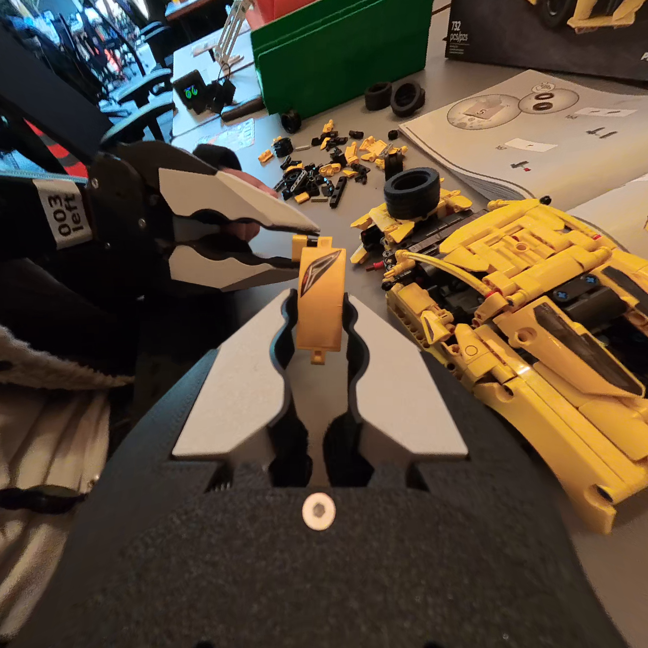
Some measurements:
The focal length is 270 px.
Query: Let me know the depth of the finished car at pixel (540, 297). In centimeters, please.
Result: ~13.4 cm
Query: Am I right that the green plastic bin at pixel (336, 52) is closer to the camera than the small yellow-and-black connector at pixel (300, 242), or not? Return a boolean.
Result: false
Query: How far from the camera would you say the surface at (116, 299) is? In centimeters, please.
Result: ~27.6 cm
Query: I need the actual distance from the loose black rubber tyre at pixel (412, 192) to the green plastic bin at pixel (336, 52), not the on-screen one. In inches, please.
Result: ~15.5 in
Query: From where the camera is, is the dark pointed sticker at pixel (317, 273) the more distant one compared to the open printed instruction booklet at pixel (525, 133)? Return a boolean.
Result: false
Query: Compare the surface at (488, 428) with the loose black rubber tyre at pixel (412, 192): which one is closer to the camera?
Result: the surface at (488, 428)
